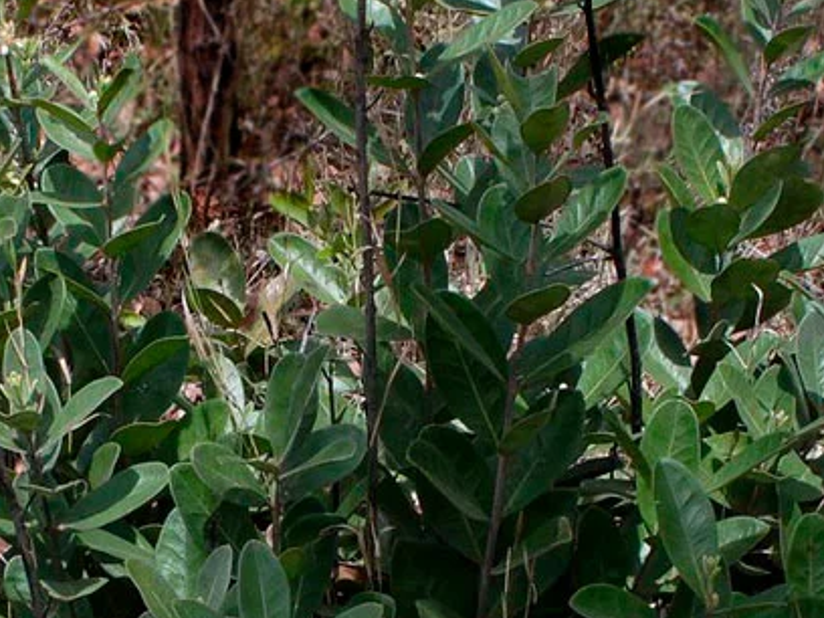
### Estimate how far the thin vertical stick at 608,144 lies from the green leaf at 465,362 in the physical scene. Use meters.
I get 0.264 meters.

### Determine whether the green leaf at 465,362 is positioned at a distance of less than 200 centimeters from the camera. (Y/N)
Y.

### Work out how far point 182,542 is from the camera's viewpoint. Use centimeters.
The depth is 148.1 centimeters.

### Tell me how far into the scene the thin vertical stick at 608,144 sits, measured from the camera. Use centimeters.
The camera is 162.4 centimeters from the thin vertical stick at 608,144.

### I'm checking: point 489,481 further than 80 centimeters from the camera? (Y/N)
Y.

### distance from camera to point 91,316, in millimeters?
Estimated at 1615 millimeters.

